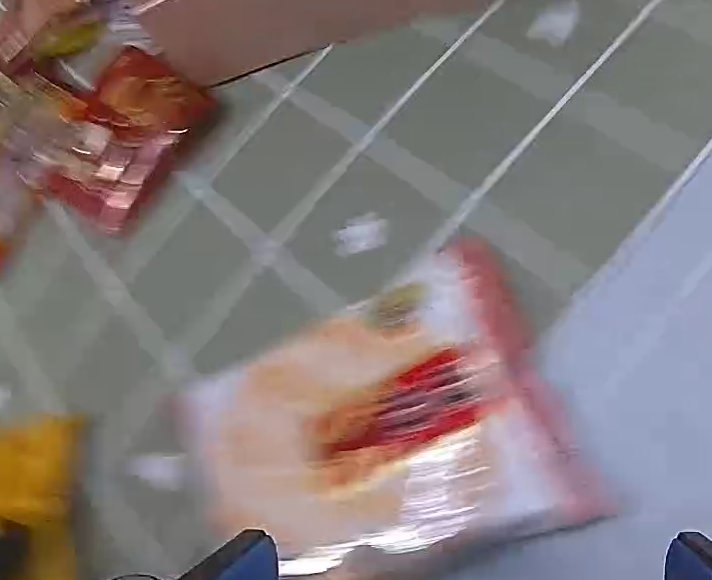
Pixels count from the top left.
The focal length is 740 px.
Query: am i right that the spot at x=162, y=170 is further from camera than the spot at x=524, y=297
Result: yes
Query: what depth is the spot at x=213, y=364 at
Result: 24.4 cm
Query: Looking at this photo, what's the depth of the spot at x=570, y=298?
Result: 19.6 cm
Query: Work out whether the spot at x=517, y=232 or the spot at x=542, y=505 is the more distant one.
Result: the spot at x=517, y=232
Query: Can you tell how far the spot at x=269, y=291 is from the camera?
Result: 24.5 cm
